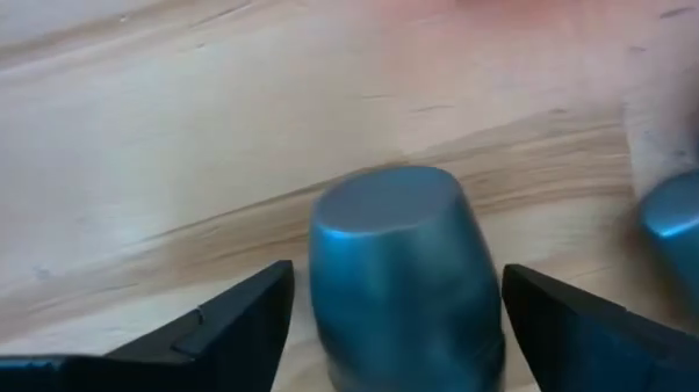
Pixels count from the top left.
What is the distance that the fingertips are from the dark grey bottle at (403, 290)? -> approx. 22 mm
